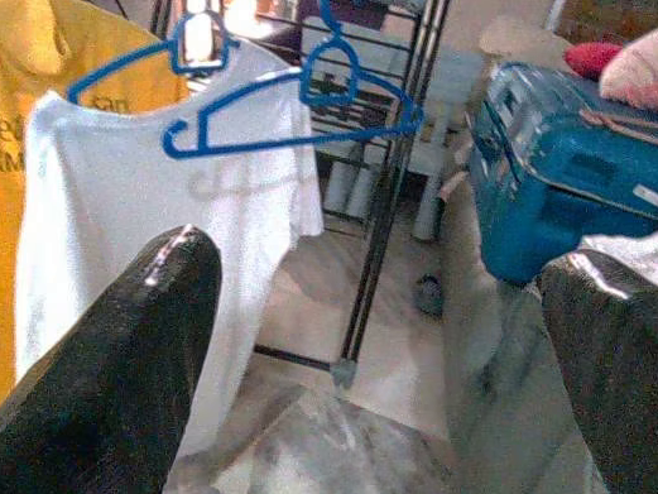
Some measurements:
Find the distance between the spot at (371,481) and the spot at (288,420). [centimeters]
About 21.2 centimeters

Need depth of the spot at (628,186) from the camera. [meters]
About 0.741 meters

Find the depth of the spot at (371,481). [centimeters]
About 98.1 centimeters

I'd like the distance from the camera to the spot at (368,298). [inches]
About 44.8 inches

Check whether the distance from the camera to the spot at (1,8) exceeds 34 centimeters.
Yes

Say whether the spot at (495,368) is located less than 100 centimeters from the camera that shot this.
Yes

